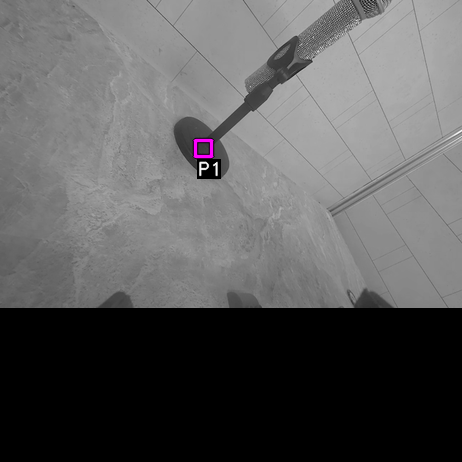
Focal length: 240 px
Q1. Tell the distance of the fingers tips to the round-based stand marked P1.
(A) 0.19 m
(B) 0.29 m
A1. B

